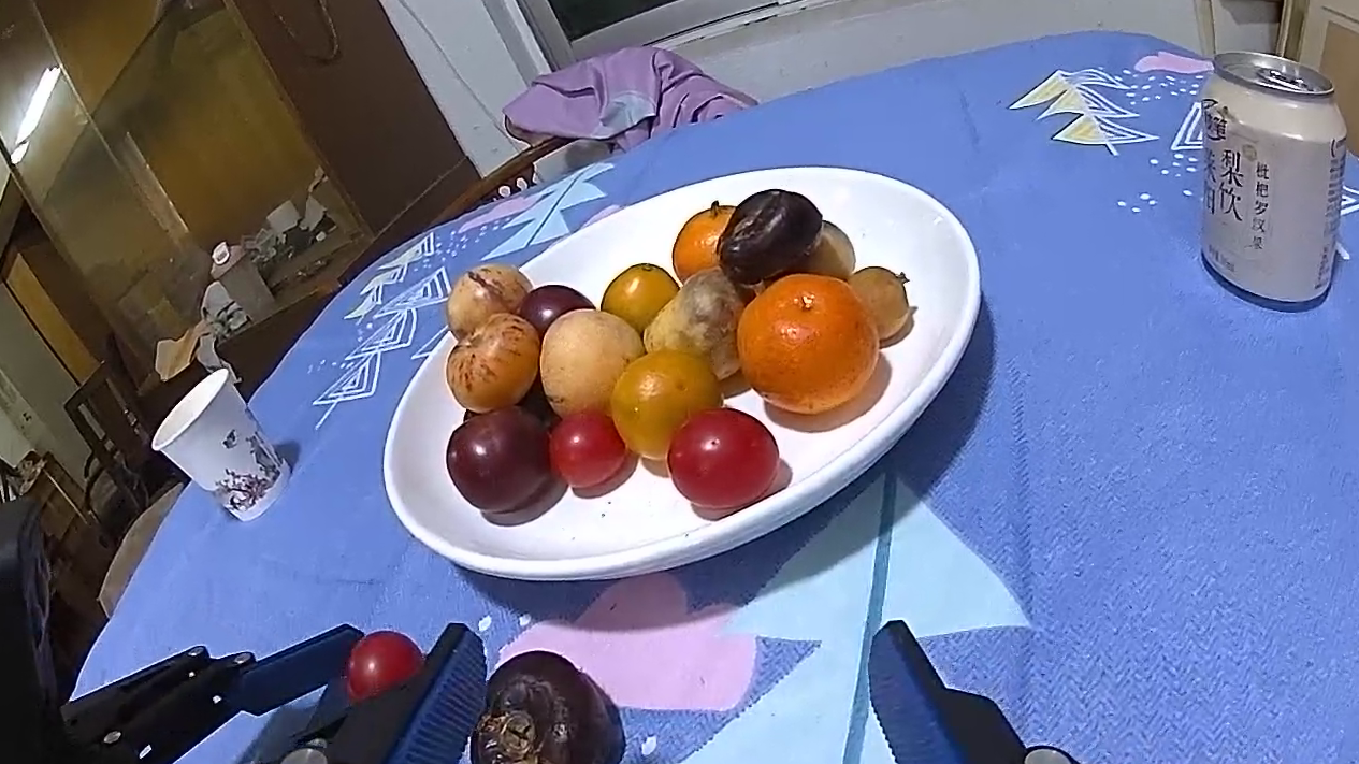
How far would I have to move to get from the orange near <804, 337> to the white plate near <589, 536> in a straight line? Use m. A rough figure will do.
approximately 0.10 m
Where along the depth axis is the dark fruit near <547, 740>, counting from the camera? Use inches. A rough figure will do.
approximately 6 in
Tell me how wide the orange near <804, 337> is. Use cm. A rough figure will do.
approximately 4 cm
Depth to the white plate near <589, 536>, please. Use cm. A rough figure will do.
approximately 22 cm
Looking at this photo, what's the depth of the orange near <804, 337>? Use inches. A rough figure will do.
approximately 8 in
